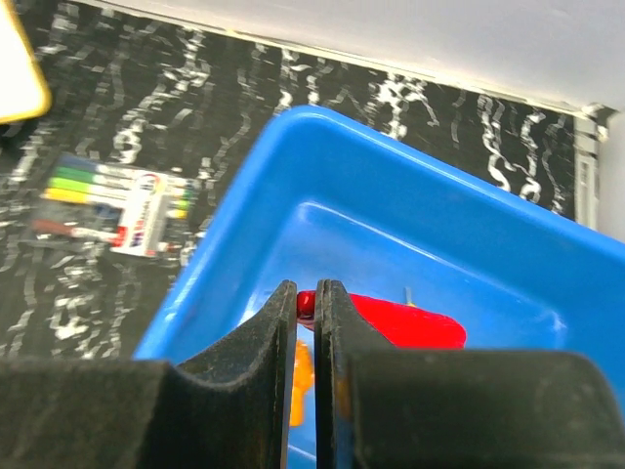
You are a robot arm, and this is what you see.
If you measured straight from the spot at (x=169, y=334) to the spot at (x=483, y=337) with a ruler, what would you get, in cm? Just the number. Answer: 31.5
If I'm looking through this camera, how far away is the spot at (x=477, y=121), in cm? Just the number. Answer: 52.7
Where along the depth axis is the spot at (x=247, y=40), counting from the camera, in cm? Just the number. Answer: 53.8
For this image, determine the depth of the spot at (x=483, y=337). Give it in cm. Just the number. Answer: 43.8
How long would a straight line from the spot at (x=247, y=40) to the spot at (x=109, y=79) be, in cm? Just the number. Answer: 17.1
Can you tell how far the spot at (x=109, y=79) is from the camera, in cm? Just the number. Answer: 50.4
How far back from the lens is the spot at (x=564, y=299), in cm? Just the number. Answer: 42.8
